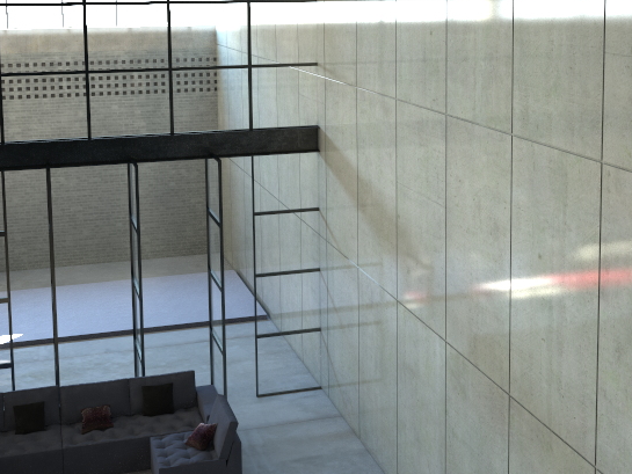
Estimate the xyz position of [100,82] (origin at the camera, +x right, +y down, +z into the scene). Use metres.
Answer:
(-2.83, -2.02, 13.28)

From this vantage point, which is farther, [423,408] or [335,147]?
[335,147]

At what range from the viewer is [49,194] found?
12.9 metres

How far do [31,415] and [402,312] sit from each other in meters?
4.83

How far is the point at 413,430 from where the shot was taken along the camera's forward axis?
11.5m

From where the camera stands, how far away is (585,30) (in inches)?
282

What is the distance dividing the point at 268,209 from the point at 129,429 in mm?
3448

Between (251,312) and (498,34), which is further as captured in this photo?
(251,312)

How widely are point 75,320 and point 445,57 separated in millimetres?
10456

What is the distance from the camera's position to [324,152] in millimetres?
14021

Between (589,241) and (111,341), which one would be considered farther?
(111,341)

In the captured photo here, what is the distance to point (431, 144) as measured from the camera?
1019cm

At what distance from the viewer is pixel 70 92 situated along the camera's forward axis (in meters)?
13.2

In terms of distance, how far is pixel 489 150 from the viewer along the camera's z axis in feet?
29.2

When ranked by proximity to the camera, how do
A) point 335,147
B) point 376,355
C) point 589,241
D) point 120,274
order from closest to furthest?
point 589,241 → point 376,355 → point 335,147 → point 120,274

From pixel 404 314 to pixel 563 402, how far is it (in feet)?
11.5

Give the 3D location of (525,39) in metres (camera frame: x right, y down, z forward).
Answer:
(1.69, -1.58, 8.04)

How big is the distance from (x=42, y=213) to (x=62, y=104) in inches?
335

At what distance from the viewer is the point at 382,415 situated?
41.1 feet

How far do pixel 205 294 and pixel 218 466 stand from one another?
7.38m

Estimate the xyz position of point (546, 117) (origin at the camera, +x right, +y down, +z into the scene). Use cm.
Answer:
(180, -93, 784)

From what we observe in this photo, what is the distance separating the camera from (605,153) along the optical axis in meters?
7.08

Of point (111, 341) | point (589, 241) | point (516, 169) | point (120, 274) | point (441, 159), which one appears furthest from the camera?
point (120, 274)
